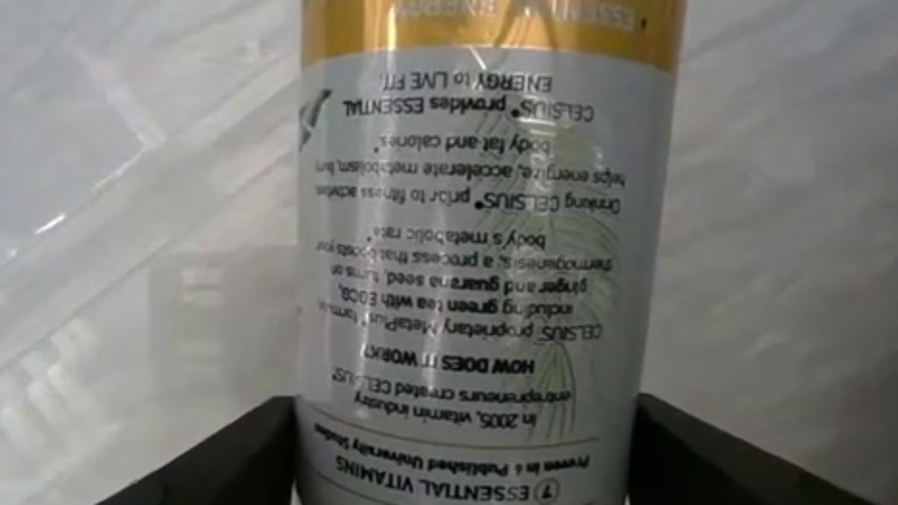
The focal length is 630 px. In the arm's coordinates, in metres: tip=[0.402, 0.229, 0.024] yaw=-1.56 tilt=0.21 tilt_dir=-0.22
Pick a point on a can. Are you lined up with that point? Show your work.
Can: pixel (488, 64)
Going straight down, the gripper lands at: (446, 421)
Offset right in the image ~ 0.000 m
Offset up in the image ~ 0.052 m
Image right, in the arm's axes = (cos(yaw), sin(yaw)) = (cos(-1.56), sin(-1.56)) = (0.011, -1.000)
Image up, in the arm's axes = (-sin(yaw), cos(yaw)) = (1.000, 0.011)
Move = offset right * image right + offset up * image up = 0.000 * (0.011, -1.000) + 0.052 * (1.000, 0.011) = (0.052, 0.001) m
Goal = tip + move = (0.402, 0.229) + (0.052, 0.001) = (0.454, 0.230) m
Distance to move = sqrt(0.052**2 + 0.001**2) = 0.052 m
Lined up (within 0.02 m)? 0.052 >= 0.02, so no
